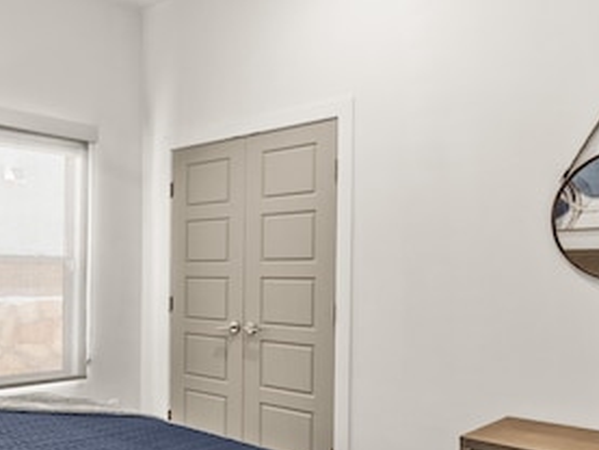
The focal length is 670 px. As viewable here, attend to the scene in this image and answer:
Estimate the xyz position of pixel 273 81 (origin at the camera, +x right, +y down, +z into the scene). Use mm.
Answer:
(-167, -787, 3811)

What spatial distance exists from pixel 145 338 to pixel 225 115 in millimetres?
1531

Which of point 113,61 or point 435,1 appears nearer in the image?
point 435,1

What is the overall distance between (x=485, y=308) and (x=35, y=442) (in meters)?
1.96

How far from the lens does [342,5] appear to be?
357 cm

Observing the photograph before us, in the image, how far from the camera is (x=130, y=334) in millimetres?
4230

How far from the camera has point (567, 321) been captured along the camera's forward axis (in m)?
2.87

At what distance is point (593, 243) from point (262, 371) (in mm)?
1752

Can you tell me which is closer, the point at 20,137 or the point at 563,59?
the point at 563,59

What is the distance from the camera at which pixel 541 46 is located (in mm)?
2999

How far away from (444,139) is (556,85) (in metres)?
0.47

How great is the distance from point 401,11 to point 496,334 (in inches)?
60.4

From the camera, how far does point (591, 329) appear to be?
2816mm

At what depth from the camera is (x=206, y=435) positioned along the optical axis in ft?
7.16

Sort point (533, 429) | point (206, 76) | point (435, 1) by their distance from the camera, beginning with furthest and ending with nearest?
point (206, 76) → point (435, 1) → point (533, 429)

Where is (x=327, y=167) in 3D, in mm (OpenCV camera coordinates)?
(119, -287, 3575)

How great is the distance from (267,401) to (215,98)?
1799 millimetres

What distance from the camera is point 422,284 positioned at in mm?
3219

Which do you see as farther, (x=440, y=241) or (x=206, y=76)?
(x=206, y=76)

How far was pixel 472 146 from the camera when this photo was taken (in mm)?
3139

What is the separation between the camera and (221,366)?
3.94 meters

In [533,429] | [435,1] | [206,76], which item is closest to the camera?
[533,429]
